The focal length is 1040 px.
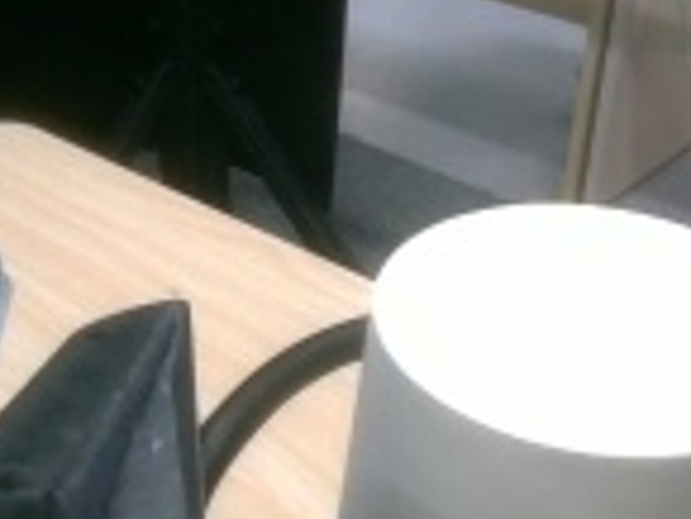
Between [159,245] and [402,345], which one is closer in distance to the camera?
[402,345]

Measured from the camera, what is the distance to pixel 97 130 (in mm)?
1446

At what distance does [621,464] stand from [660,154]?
70.14 inches

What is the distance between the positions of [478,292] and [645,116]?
166.6 cm

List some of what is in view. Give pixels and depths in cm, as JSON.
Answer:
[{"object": "top cup", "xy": [545, 516], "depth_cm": 10.9}]

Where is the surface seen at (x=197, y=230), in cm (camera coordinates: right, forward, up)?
(-6.2, 44.4, 1.2)

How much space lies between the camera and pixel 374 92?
84.17 inches

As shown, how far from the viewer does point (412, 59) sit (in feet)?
7.503

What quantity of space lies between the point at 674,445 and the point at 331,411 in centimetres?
23.7

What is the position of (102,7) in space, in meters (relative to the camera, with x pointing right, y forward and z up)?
(-0.302, 1.333, 0.316)

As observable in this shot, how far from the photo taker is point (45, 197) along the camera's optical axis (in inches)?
18.32

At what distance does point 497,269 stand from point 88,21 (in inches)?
50.33

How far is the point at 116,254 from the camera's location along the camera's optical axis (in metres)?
0.423

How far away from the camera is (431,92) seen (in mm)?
2143

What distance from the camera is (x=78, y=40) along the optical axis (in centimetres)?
133.4

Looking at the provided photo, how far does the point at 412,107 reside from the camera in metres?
2.079
